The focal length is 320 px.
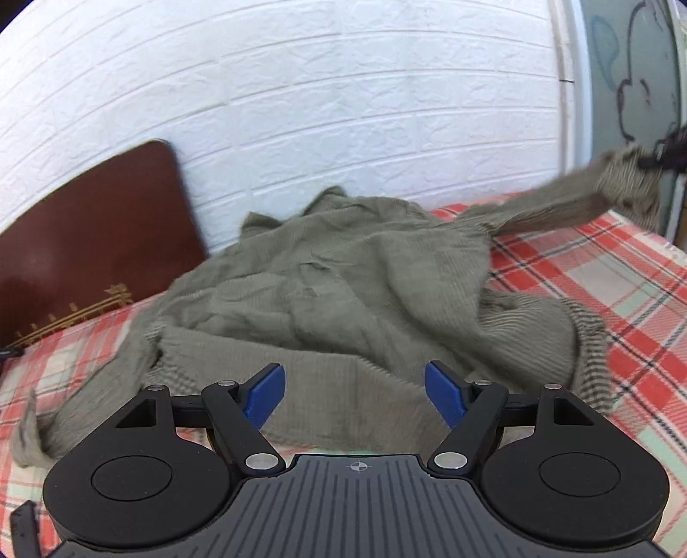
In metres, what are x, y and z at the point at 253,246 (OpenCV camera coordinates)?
(-0.150, -0.063, 0.449)

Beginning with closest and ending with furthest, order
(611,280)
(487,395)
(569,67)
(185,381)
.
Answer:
(487,395)
(185,381)
(611,280)
(569,67)

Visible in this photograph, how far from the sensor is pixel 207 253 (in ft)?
1.56

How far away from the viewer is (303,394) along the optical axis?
0.739 ft

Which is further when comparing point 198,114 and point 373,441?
point 198,114

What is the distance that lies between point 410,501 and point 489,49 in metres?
0.69

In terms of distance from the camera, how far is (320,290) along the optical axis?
303 mm

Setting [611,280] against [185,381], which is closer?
[185,381]

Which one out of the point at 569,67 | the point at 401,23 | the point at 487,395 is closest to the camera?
the point at 487,395

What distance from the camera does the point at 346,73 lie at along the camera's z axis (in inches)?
16.34

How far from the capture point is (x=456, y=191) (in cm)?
57.6

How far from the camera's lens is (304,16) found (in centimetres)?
34.6

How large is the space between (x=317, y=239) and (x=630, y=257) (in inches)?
18.44

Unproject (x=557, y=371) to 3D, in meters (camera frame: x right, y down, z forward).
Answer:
(0.146, 0.059, 0.193)

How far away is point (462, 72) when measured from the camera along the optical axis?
1.517 feet

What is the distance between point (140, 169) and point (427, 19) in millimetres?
529

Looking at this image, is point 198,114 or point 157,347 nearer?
point 157,347

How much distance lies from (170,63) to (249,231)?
0.30 metres

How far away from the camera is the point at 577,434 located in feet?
0.20

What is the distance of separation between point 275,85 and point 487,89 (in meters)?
0.40

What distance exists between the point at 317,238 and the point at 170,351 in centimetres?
26.4

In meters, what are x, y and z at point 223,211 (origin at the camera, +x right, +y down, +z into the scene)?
(-0.206, -0.121, 0.458)

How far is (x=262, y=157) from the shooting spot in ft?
1.44
